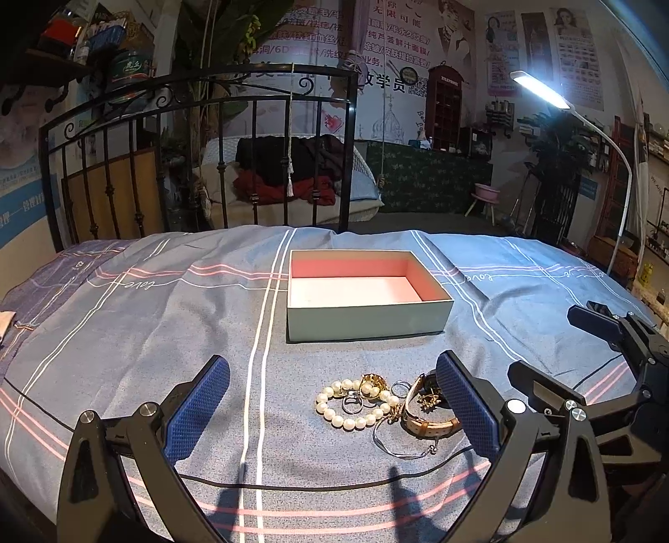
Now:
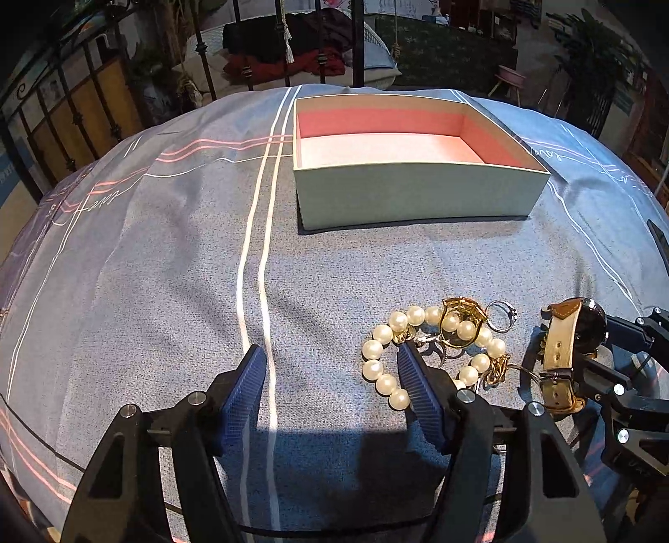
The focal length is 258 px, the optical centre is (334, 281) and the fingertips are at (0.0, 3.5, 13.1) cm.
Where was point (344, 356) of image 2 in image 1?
[305, 401]
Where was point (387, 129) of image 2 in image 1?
[352, 275]
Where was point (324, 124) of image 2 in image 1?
[309, 269]
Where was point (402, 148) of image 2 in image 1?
[361, 290]
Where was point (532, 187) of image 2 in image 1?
[440, 312]
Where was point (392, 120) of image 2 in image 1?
[357, 267]
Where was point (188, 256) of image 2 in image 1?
[219, 344]
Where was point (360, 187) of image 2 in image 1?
[322, 320]
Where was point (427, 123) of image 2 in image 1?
[381, 268]
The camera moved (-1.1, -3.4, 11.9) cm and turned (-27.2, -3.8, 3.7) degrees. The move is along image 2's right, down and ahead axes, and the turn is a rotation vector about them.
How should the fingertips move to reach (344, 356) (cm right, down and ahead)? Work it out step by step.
Match in image 1: (305, 401)
Lens distortion: too large to triangulate
Depth ≈ 11.5 cm
Right of the camera = (x − centre x) × depth ÷ focal length = (344 − 334) × 11.5 ÷ 258 = 0.4 cm
Down from the camera = (y − centre y) × depth ÷ focal length = (356 − 281) × 11.5 ÷ 258 = 3.3 cm
Offset = (right, down, depth) − fingertips = (0.4, 3.3, 11.5) − (0.0, 3.5, 13.1) = (0.4, -0.2, -1.6) cm
Between the fingers? yes
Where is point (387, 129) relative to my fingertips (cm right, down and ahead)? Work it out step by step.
Match in image 1: (352, 275)
Lens distortion: too large to triangulate
Depth ≈ 24.7 cm
Right of the camera ≈ 6.0 cm
Down from the camera ≈ -17.0 cm
Offset = (right, down, depth) − fingertips = (6.0, -17.0, 24.7) − (0.0, 3.5, 13.1) = (6.0, -20.5, 11.6) cm
Between the fingers? no
